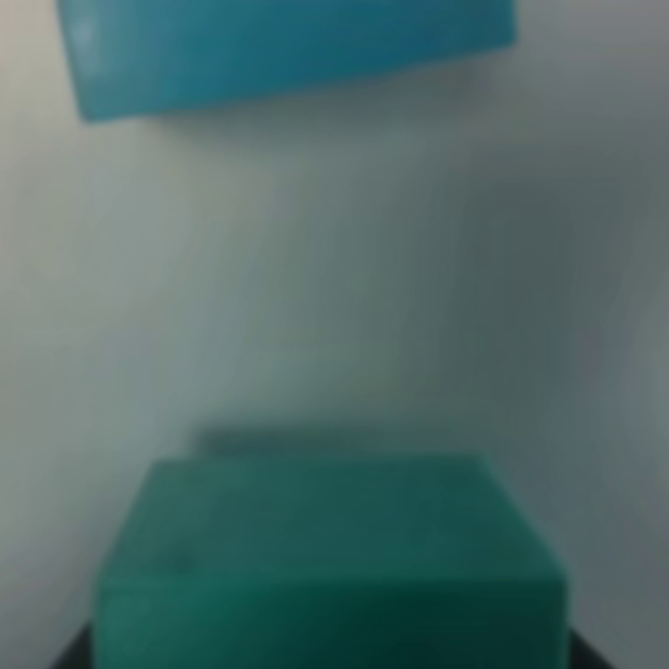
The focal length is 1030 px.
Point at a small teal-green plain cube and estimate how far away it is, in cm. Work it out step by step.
Location: (332, 633)
Edge pixels: (93, 637), (567, 637)
Span in the image = 567 - 93 = 474 px
Actual span: about 4.3 cm
Distance = focal length * actual span / span in the image = 1030 * 4.3 / 474 = 9.3 cm
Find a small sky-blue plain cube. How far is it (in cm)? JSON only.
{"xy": [288, 41], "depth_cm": 10.2}
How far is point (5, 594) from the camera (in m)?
0.135
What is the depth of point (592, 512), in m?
0.142
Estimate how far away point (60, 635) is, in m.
0.138
